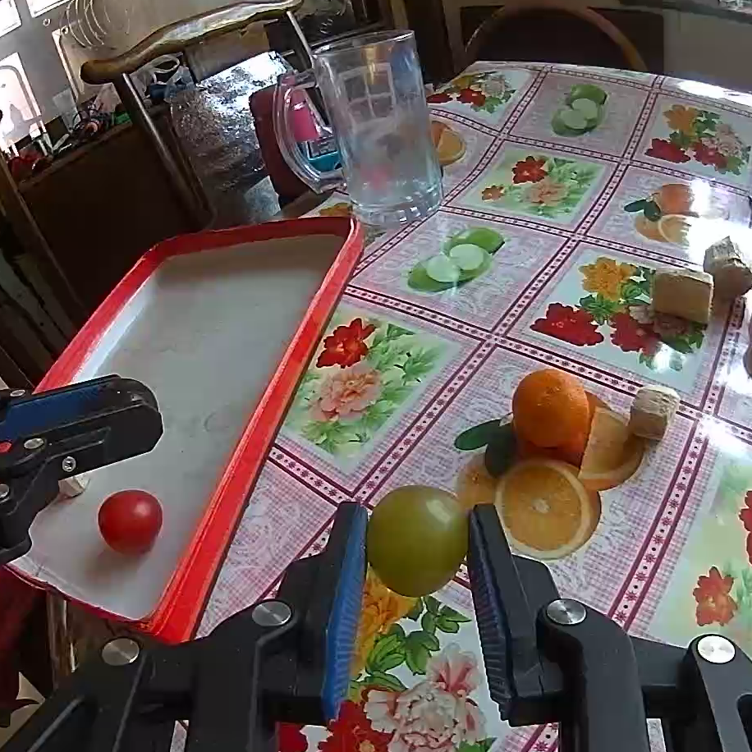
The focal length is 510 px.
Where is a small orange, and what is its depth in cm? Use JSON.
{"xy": [552, 409], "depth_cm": 20.8}
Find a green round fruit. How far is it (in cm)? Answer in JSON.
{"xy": [415, 527], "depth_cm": 11.3}
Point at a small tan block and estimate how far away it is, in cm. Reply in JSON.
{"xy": [685, 294], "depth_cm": 25.1}
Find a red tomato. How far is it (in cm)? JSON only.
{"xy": [133, 512], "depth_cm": 20.6}
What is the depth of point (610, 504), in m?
0.20
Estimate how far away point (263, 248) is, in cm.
38.0
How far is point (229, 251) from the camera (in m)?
0.39
